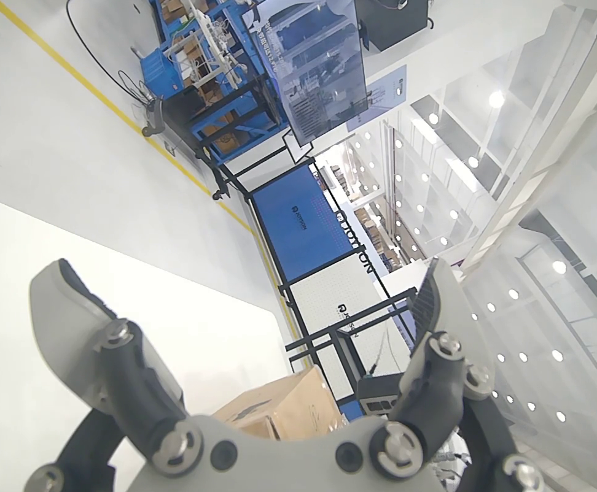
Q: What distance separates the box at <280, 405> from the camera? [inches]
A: 13.1 in
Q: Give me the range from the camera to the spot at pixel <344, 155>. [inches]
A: 209.1 in
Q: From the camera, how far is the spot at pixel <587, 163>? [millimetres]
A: 3647 mm
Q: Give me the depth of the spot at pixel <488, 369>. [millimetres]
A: 80 mm
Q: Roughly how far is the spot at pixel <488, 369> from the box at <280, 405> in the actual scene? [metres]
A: 0.303 m
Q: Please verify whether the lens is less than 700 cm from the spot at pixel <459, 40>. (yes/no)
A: yes
